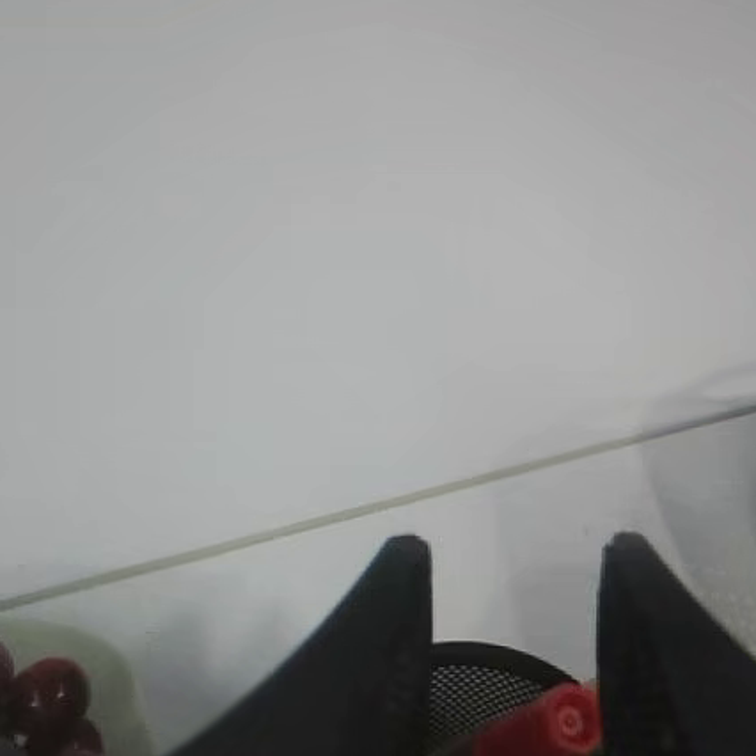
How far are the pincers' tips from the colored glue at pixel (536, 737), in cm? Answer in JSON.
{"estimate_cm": 5.4}

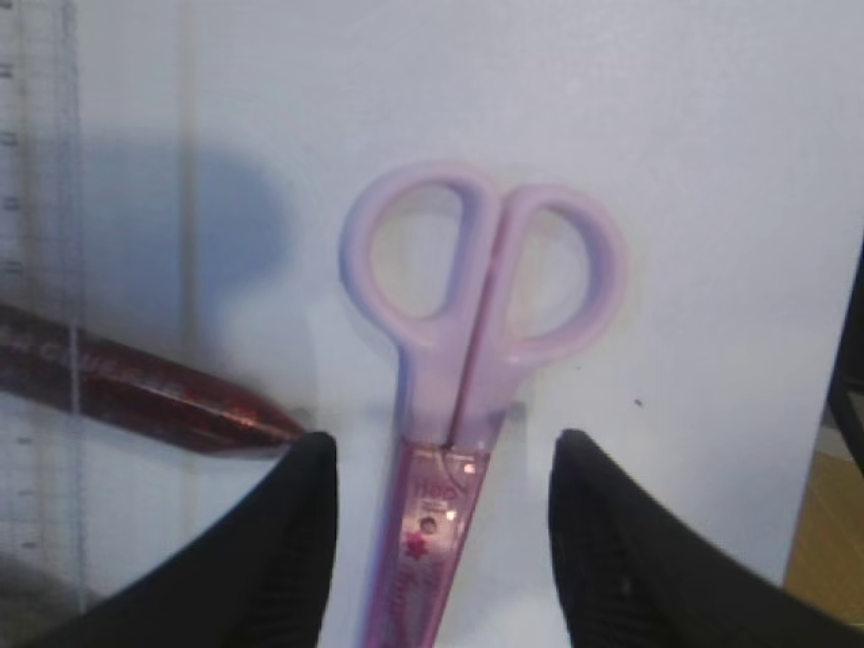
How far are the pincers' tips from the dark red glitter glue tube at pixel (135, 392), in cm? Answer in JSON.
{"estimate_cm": 5.6}

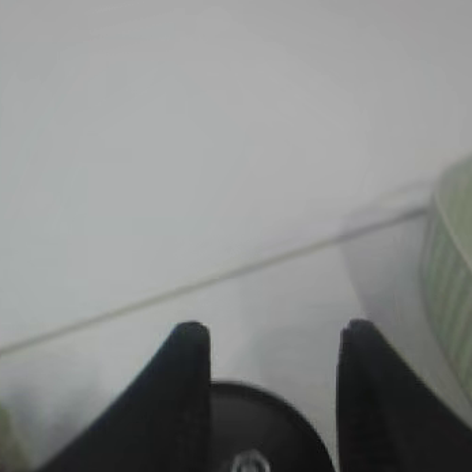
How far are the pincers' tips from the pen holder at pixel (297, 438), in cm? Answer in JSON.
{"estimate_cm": 12.9}

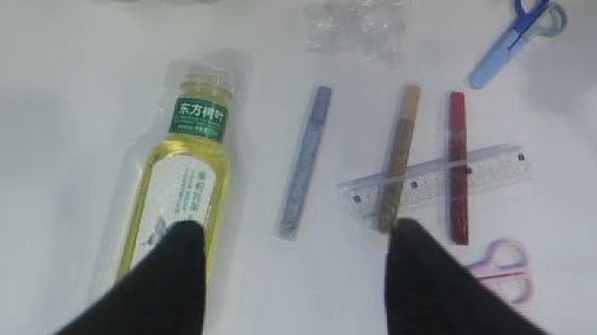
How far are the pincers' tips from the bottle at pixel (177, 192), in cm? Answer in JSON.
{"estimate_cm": 28.5}

